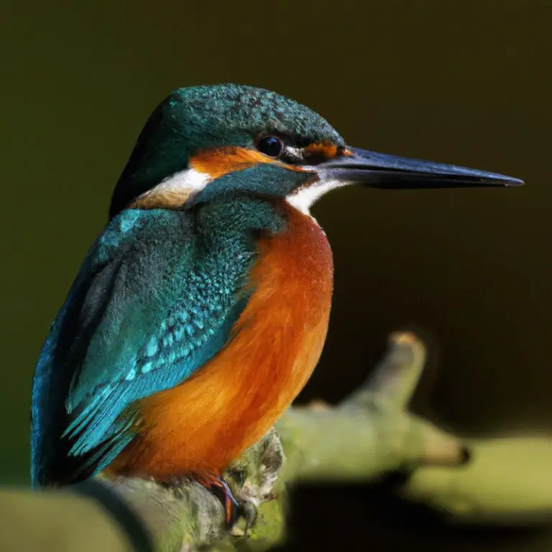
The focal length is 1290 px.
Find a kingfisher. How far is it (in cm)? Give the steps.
Location: (204, 289)
Edges: (71, 483), (319, 116)
Apparent span = sqrt((319 - 71)^2 + (483 - 116)^2) = 443 px
Physical span ≈ 9.6 cm
Depth = focal length * physical span / apparent span = 1290 * 9.6 / 443 = 28.0 cm
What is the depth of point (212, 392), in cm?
27.6
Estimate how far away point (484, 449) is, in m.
0.349
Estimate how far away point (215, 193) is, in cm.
28.5
